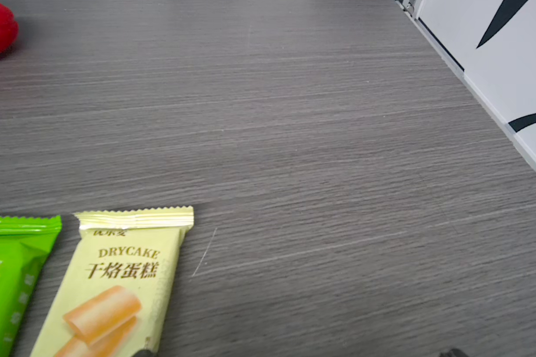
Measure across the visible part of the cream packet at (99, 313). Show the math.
Real size: about 4.9 cm
Edges: (55, 297), (160, 336)
Size in the image = sqrt((160 - 55)^2 + (336 - 297)^2) = 112 px
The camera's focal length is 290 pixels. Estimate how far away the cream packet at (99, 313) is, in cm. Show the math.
Distance from the camera = focal length * real size / size in the image = 290 * 4.9 / 112 = 12.7 cm
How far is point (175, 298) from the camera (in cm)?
14.4
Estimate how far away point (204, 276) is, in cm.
15.1
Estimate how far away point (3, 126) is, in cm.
19.3
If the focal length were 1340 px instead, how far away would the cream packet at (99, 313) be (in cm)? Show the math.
Distance from the camera = focal length * real size / size in the image = 1340 * 4.9 / 112 = 58.6 cm
